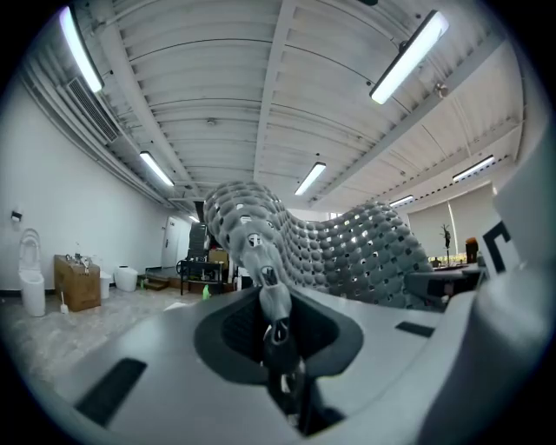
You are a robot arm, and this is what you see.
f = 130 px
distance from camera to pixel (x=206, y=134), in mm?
1636 mm.

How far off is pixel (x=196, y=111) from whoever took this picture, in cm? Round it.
124 cm.

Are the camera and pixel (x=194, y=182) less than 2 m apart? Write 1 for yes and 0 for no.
0

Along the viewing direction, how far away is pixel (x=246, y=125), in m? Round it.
1.57 m.

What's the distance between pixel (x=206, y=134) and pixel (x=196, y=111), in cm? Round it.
41 cm.

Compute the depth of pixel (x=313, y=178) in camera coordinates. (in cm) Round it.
234 cm.

